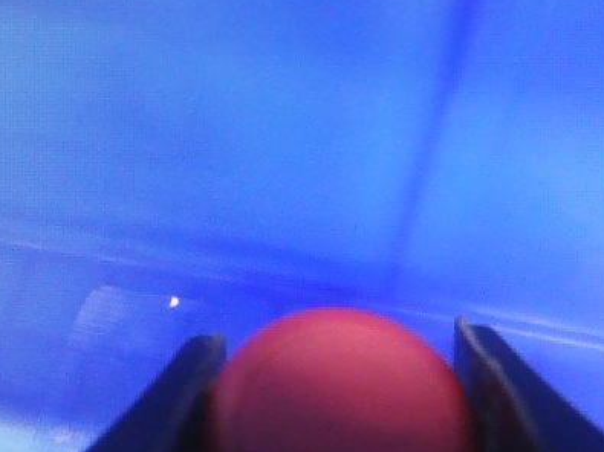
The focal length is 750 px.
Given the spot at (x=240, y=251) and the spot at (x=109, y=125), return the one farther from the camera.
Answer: the spot at (x=240, y=251)
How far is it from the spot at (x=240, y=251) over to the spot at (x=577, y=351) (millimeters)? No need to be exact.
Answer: 85 millimeters
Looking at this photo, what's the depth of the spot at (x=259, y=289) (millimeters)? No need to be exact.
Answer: 185 millimeters
